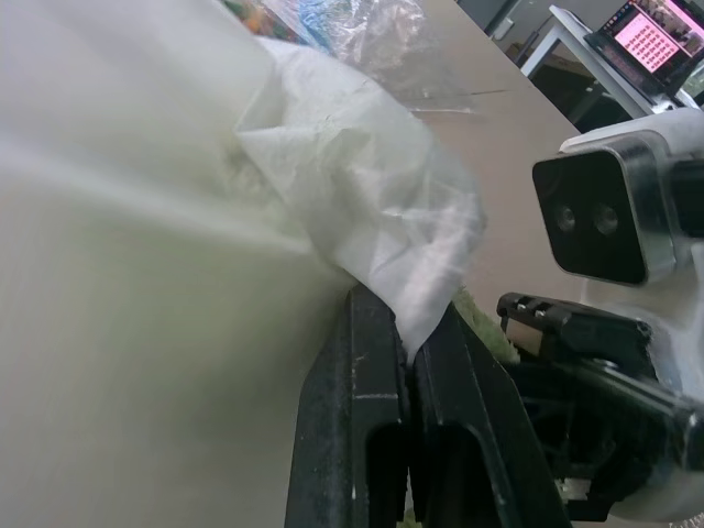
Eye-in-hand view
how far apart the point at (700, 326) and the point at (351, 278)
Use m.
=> ~0.092 metres
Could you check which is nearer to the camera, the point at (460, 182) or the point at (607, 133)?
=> The point at (460, 182)
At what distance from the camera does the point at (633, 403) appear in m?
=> ~0.098 metres
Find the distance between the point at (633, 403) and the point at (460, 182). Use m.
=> ~0.067 metres
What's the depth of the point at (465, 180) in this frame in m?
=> ~0.083 metres
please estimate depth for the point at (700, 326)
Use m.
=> ~0.109 metres
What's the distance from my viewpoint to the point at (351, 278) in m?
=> ~0.085 metres
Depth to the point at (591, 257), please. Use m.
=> ~0.126 metres
